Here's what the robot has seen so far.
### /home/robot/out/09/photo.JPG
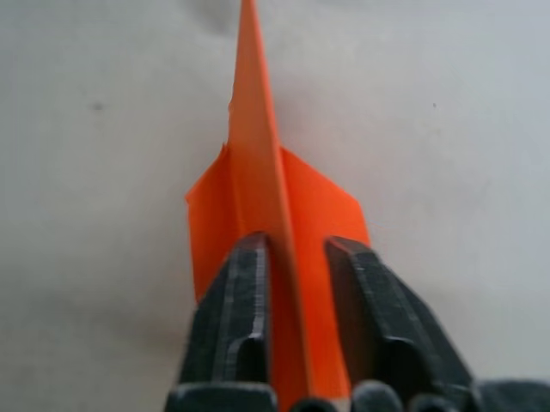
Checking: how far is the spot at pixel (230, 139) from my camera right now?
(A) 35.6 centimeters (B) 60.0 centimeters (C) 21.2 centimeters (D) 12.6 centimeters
(D)
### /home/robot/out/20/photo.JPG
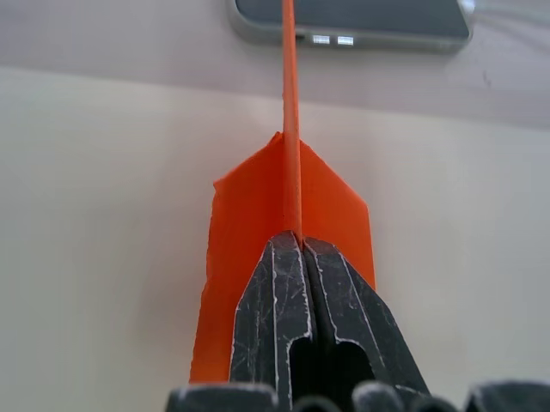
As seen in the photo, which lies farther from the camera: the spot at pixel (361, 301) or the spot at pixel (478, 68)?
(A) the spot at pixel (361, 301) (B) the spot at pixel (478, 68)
(B)
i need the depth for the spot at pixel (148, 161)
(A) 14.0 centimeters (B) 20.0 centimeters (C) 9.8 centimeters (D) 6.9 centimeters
(A)
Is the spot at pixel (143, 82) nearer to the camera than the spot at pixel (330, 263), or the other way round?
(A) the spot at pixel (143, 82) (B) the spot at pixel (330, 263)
(B)
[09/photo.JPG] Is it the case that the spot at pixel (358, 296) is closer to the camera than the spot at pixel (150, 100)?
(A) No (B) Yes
(B)
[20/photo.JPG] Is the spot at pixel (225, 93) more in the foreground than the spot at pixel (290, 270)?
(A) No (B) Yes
(A)
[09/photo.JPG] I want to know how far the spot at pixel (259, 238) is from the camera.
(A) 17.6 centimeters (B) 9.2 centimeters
(B)
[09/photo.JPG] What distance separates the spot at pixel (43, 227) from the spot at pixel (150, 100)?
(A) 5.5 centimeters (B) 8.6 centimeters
(A)
